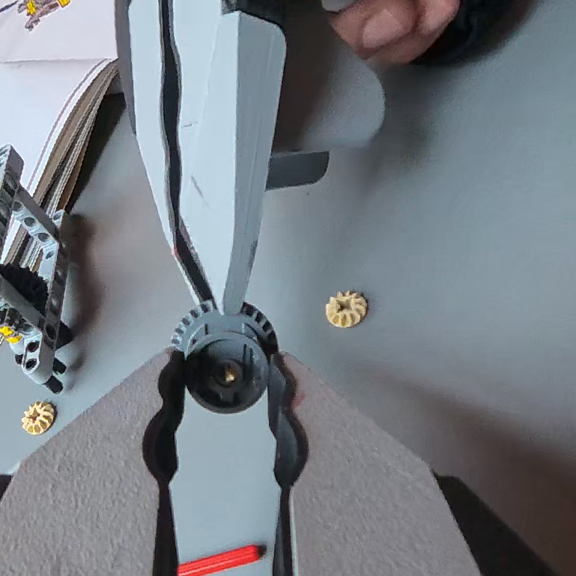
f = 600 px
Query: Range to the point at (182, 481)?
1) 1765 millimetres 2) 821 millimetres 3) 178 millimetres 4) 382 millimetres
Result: 3
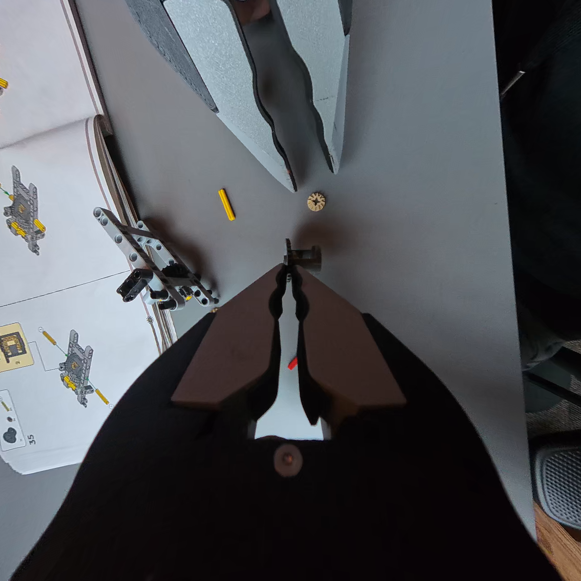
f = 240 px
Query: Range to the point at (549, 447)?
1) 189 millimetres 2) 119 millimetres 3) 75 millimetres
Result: 1
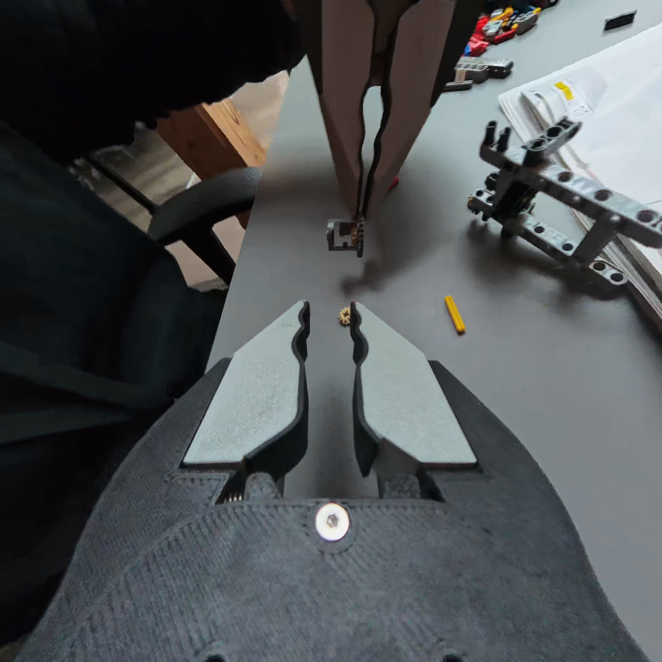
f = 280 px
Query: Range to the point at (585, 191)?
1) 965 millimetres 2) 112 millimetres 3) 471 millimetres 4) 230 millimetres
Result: 2
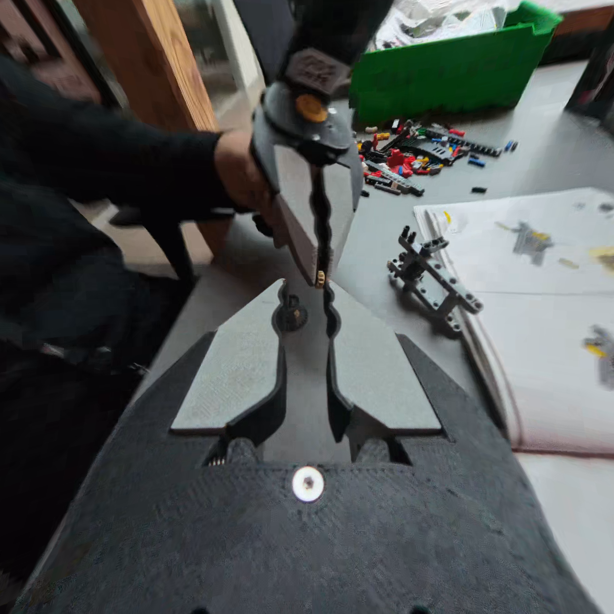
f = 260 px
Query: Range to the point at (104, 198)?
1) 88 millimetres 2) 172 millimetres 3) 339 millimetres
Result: 3
